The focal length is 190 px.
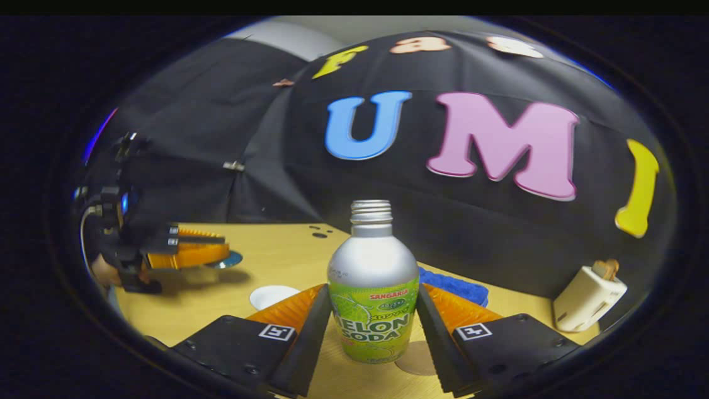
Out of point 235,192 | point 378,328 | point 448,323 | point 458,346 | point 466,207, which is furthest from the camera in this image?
point 235,192

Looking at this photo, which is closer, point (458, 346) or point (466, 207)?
point (458, 346)

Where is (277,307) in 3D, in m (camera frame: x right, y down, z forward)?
(-0.052, 0.075, 0.094)

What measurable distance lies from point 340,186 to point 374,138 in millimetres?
223

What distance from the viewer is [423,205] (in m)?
0.48

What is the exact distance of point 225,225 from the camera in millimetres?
573

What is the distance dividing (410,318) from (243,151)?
78.6cm

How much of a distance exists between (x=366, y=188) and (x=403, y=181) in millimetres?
130

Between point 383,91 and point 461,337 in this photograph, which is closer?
point 461,337

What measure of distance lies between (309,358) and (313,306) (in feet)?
0.15

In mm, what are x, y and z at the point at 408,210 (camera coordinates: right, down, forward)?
(147, 31, 506)

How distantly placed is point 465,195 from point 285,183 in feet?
2.04

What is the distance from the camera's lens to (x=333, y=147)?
64.6 centimetres

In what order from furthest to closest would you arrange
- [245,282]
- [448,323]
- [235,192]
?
[235,192] > [245,282] > [448,323]

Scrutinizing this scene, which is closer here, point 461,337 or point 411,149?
point 461,337

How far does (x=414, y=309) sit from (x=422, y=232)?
0.40 metres

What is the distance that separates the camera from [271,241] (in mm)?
510

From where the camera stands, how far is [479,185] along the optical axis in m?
0.37

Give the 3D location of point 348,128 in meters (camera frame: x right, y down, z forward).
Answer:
(-0.025, -0.269, 0.594)

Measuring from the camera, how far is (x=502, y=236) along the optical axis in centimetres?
33.6

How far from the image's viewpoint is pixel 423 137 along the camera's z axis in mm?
448

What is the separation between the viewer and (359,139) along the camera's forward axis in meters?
0.58

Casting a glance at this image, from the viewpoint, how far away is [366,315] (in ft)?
0.32
